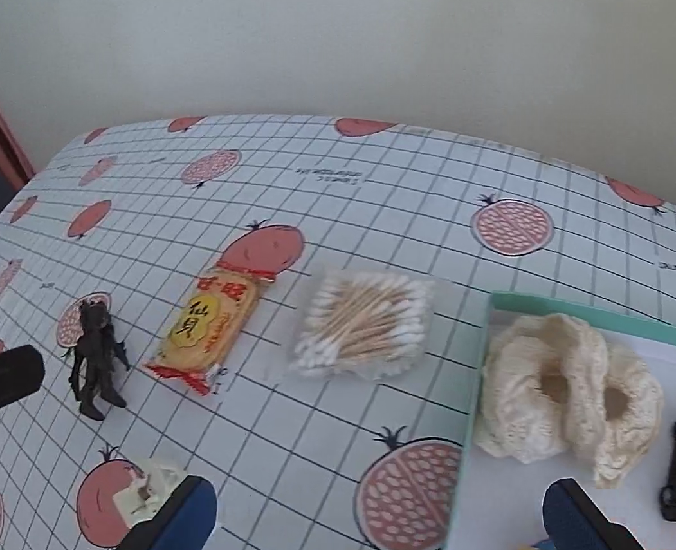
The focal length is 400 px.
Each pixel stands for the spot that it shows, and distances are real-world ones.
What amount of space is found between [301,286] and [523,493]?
195 mm

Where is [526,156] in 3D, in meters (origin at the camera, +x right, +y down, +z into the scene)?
(0.176, -0.124, 0.344)

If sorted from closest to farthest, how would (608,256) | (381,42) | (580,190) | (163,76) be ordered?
(608,256)
(580,190)
(381,42)
(163,76)

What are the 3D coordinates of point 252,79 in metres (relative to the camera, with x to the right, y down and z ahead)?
(-0.129, -0.295, 0.530)

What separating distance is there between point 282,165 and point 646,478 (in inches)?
15.68

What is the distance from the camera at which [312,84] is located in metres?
0.50

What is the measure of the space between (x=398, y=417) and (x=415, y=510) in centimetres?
5.3

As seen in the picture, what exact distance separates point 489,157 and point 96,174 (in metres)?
0.54

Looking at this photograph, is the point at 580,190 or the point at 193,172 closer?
the point at 580,190

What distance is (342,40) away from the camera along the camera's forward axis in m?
0.43

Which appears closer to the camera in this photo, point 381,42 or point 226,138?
point 381,42

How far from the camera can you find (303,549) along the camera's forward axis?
0.17 m

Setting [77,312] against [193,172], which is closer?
[77,312]

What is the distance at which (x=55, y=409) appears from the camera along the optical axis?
0.25 meters

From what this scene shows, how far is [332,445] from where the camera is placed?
20.1cm

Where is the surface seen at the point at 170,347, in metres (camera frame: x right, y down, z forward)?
(-0.108, 0.042, 0.235)

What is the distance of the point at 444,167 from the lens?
0.35 metres

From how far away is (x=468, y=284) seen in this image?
257 millimetres

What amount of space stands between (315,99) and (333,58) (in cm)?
7.0

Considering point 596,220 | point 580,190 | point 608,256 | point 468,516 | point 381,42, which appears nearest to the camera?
point 468,516

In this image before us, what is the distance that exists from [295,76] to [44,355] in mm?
448

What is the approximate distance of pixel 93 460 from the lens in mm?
219

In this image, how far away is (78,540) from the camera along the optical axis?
7.10 inches
